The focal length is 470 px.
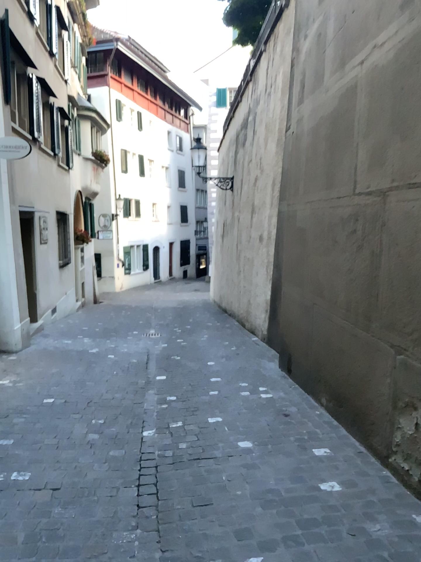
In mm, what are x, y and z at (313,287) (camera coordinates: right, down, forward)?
(919, 113, 4133)

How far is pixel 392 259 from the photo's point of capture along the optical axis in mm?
2719

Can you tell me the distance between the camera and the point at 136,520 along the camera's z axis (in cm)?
226

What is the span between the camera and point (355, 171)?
3254 mm

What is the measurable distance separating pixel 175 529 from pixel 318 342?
2.22m

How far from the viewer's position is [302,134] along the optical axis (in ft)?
14.8

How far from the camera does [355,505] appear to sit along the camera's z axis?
232 cm

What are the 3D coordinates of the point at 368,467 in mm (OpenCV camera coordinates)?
(922, 1118, 2715)

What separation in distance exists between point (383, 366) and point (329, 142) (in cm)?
191

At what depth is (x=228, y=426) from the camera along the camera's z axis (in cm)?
348

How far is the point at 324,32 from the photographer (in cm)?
402

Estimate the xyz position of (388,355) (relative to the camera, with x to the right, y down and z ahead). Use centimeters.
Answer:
(104, 47, 273)

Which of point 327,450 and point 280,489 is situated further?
point 327,450

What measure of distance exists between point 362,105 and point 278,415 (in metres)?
2.36

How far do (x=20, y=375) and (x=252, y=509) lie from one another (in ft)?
10.4

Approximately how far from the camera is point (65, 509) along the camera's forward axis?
234 centimetres

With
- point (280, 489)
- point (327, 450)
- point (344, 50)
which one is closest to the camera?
point (280, 489)

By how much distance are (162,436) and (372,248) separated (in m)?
1.93

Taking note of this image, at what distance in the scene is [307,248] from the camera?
4328 millimetres

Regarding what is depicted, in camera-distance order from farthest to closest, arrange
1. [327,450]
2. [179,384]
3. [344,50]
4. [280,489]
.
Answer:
[179,384]
[344,50]
[327,450]
[280,489]

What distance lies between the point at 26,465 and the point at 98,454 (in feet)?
1.43

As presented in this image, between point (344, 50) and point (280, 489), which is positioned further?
point (344, 50)
